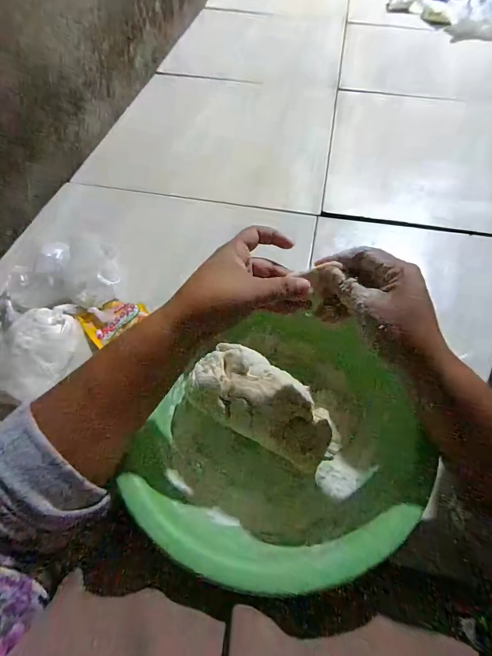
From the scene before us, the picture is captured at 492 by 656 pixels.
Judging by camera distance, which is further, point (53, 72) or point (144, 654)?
point (53, 72)

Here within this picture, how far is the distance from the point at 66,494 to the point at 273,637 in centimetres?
20.3

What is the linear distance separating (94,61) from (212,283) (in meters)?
1.350

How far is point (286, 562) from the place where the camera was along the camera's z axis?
0.947 feet

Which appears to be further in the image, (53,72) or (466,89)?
(53,72)

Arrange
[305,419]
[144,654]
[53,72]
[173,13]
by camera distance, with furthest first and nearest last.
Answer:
[173,13] → [53,72] → [305,419] → [144,654]

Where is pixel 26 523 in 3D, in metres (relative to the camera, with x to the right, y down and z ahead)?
(-0.160, 0.142, 0.259)

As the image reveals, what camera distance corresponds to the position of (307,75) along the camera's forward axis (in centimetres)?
92.6

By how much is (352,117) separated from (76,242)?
71.5cm

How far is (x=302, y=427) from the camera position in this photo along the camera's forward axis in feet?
1.207

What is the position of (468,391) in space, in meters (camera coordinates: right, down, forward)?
(0.187, 0.053, 0.303)

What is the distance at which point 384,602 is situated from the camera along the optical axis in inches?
11.92

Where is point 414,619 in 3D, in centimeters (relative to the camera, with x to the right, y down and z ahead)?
(13.3, 23.1, 29.2)

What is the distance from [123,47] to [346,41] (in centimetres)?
88.7

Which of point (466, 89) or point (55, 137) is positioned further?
point (55, 137)

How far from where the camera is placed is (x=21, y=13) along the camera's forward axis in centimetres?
86.5

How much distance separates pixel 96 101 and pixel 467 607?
5.122ft

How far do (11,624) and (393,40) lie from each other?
1.560 m

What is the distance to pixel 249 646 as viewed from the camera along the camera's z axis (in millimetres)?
289

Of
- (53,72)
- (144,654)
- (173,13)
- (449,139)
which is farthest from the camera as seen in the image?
(173,13)

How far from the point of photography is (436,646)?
0.278 metres

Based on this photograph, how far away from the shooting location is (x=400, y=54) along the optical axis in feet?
3.334

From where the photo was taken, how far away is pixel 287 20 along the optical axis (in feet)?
3.767
